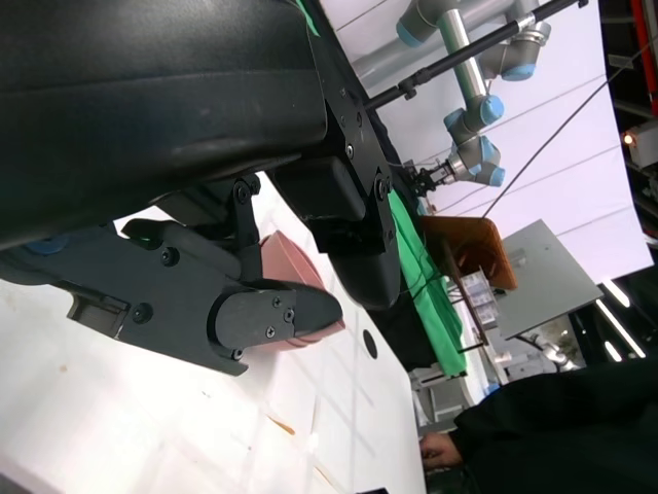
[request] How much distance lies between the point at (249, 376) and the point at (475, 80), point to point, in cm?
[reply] Close to 113.5 centimeters.
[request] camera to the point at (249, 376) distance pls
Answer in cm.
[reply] The point at (249, 376) sits about 40.2 centimeters away.
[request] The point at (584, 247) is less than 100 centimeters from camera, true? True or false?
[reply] False.
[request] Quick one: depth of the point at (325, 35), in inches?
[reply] I'd estimate 46.9 inches.
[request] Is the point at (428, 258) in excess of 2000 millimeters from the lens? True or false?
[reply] False.
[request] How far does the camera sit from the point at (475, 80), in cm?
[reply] Maybe 120.6 centimeters.
